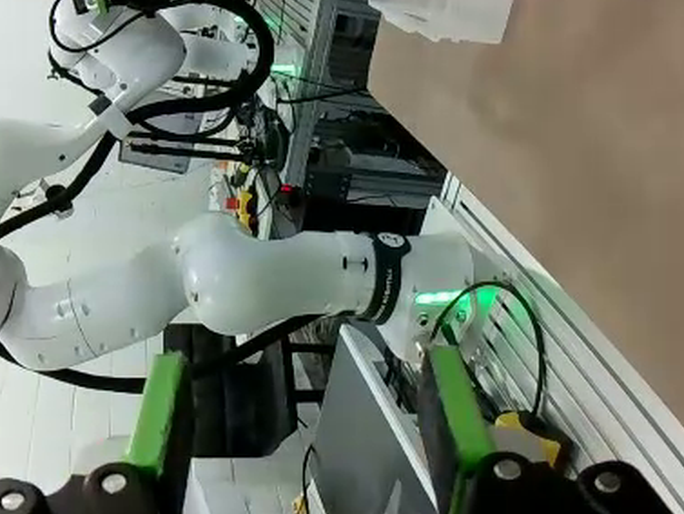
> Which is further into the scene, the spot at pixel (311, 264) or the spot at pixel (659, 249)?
I'd go with the spot at pixel (311, 264).
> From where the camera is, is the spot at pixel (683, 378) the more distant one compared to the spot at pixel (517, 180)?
No.
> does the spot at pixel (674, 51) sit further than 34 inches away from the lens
No.
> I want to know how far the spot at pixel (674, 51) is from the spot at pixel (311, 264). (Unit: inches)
Around 20.1 inches.
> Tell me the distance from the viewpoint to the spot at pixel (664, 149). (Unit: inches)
I'd say 16.7 inches.
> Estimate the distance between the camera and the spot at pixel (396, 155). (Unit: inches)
That's 97.3 inches.
